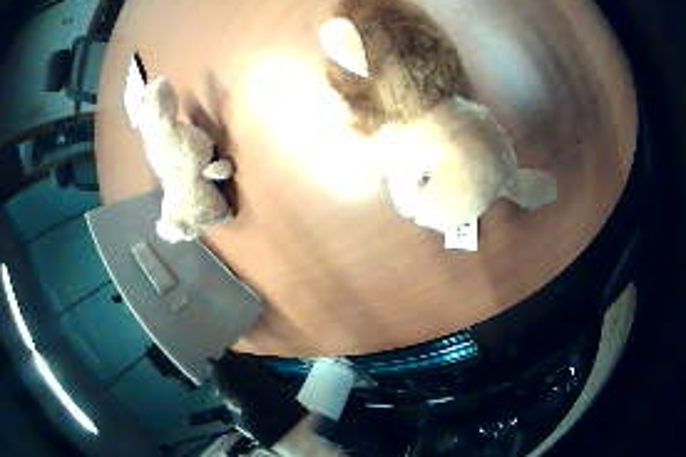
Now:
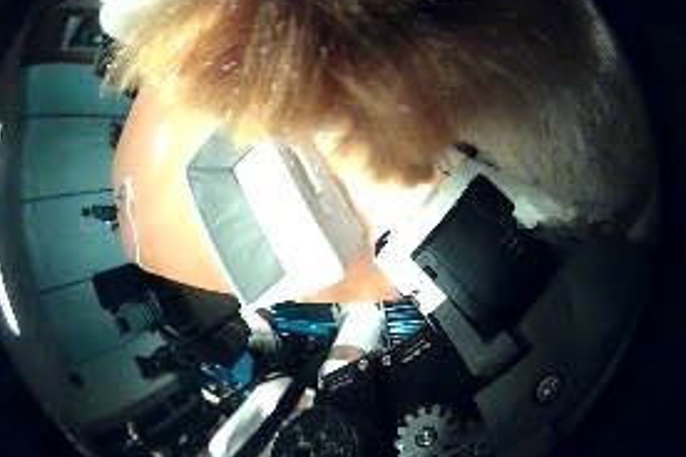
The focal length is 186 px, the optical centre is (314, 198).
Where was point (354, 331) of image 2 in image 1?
[312, 387]
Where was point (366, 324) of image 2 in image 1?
[327, 375]
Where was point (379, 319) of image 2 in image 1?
[344, 366]
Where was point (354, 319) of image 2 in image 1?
[316, 369]
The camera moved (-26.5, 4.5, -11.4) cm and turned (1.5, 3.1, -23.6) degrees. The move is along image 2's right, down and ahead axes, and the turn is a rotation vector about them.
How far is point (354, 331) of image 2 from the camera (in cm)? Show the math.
Match in image 1: (312, 387)
Lens distortion: too large to triangulate
Estimated depth ≈ 36.9 cm
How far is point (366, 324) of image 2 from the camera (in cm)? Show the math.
Match in image 1: (327, 375)
Lens distortion: too large to triangulate
Estimated depth ≈ 38.9 cm
